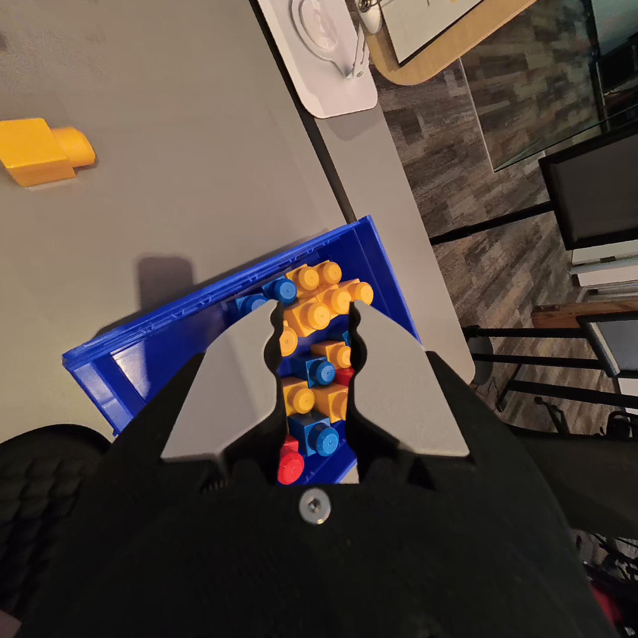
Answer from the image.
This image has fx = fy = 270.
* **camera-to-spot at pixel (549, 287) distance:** 2786 mm
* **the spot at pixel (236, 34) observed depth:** 322 mm
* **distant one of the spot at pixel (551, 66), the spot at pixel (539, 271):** The spot at pixel (551, 66)
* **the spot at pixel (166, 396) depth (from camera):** 78 mm
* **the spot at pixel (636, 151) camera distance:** 494 mm
